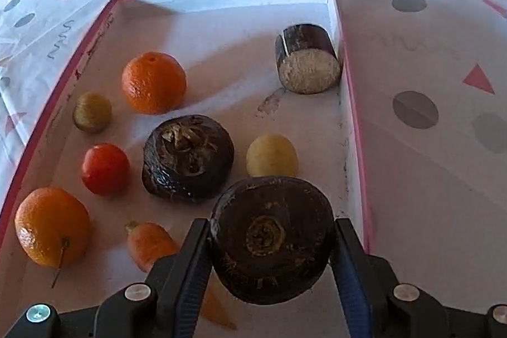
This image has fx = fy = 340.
Suppose the robot is aiming for the dark round fruit at 189,158 but is positioned above the red tomato at 104,169 by mistake. To fix this, should it move left or right? right
If this picture were rotated 90 degrees clockwise, which of the red tomato at 104,169 or the carrot would be further left? the carrot
Would a block dropped immediately to the image-right of the dark round fruit at 189,158 crowd the space between the dark round fruit at 189,158 and the red tomato at 104,169? no
If this photo were flipped upside down, would the carrot appear above the dark round fruit at 189,158? yes
